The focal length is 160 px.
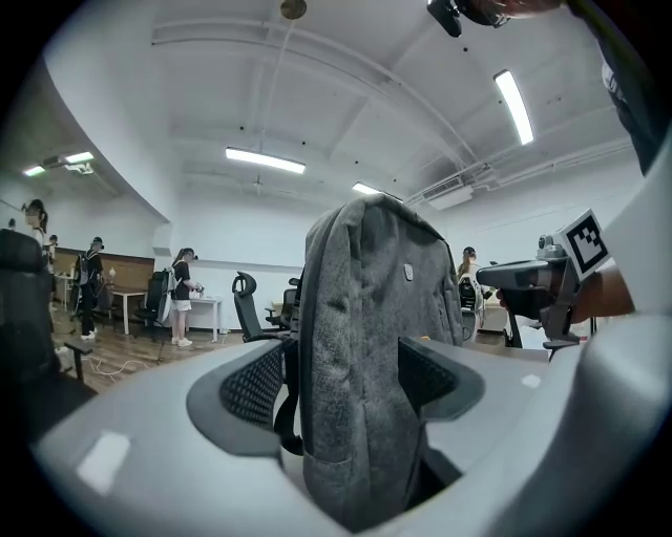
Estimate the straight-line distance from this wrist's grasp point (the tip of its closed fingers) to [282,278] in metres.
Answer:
3.45

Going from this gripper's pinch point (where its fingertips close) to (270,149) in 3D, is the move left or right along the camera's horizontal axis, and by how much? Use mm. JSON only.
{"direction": "left", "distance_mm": 1157}

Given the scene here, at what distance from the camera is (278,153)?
7.684ft

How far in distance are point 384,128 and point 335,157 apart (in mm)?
1020

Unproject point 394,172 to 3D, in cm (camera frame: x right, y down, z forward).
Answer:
(119.9, -192.1, 296.9)

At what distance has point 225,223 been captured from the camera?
2767mm

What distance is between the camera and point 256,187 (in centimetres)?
284.8

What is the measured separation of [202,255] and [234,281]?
2490 mm

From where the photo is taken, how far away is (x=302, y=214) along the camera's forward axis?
11.789ft

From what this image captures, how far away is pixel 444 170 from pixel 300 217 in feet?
11.05

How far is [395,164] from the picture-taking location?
273.6 centimetres

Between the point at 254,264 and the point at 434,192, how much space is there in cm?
401.5

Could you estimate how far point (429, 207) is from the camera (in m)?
3.77

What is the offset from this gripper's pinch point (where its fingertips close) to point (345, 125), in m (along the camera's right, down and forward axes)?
(0.122, -2.171, 1.854)

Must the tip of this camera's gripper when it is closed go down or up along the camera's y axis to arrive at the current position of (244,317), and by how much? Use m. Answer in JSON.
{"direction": "down", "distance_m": 0.250}

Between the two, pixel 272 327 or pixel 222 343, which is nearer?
pixel 222 343

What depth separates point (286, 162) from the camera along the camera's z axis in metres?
2.00

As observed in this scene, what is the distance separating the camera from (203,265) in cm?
256.5

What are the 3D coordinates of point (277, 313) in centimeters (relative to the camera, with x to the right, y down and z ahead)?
(-117.5, 98.6, 291.7)

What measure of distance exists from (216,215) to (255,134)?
175.3 centimetres

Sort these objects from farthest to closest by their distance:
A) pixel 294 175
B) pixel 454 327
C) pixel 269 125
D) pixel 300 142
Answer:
pixel 294 175 > pixel 300 142 > pixel 269 125 > pixel 454 327

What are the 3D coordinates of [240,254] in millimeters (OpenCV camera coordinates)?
(-1956, -178, 2910)

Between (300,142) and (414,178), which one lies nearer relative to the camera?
(300,142)

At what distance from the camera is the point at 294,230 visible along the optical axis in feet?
11.42

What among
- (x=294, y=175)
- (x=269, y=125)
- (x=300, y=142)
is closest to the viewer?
(x=269, y=125)

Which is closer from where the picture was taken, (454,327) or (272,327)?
(454,327)

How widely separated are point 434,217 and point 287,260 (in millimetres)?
3799
